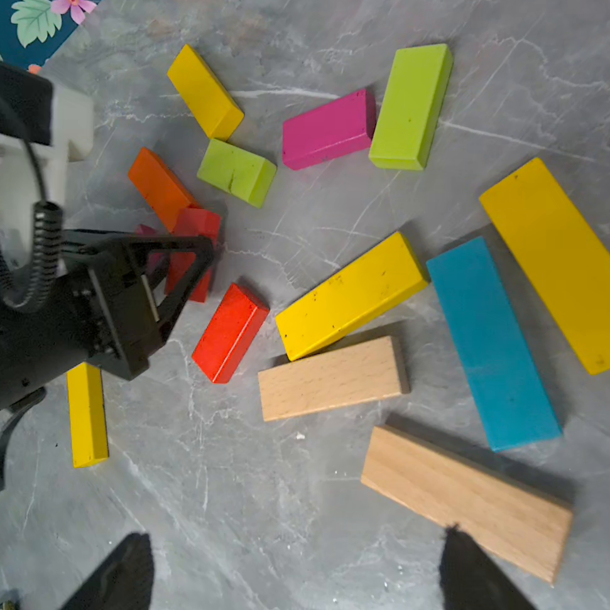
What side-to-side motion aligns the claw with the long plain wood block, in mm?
right 85
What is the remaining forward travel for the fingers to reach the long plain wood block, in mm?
75
